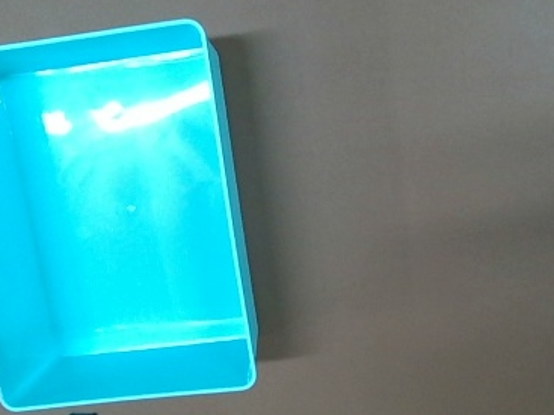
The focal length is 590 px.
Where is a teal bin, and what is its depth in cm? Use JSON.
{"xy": [85, 145], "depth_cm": 58.8}
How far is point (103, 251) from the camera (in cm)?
61.0
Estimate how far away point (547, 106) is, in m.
0.566
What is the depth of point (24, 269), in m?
0.590
